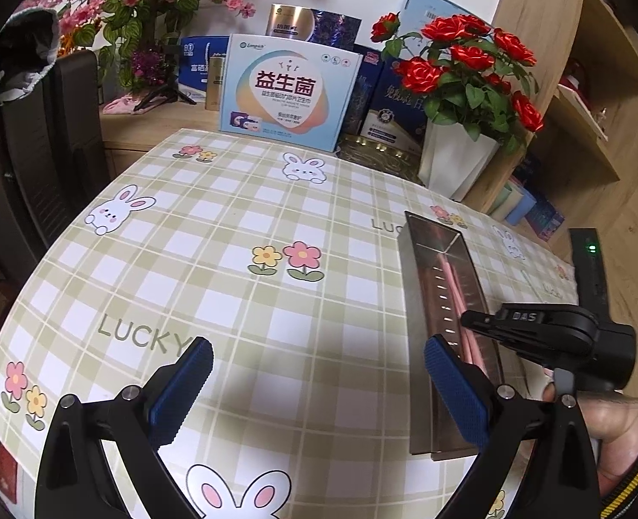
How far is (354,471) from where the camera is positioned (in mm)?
148

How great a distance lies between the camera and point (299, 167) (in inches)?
16.37

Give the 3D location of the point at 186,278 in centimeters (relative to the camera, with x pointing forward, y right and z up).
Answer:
(22.6, -12.6, -1.8)

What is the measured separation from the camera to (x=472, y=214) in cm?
48.6

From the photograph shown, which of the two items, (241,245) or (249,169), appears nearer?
(241,245)

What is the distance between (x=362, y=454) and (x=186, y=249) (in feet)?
0.825

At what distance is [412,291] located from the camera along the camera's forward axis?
10.19 inches

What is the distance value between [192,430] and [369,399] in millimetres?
142

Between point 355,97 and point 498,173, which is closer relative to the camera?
point 498,173

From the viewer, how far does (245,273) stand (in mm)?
249

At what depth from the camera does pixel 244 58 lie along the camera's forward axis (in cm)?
40.0

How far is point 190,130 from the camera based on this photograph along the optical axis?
0.441 meters

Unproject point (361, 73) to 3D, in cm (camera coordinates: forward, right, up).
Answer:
(54.6, 11.0, 47.9)

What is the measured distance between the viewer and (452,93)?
334 mm

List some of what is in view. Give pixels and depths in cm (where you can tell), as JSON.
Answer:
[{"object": "vase", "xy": [455, 162], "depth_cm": 45.7}, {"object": "tablecloth", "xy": [242, 303], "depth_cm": 22.6}, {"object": "steel tray", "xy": [443, 303]}, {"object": "blue box", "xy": [287, 91], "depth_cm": 45.7}, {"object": "desk", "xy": [234, 243], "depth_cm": 27.1}]

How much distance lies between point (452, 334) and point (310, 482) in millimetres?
189

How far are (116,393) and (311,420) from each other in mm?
155
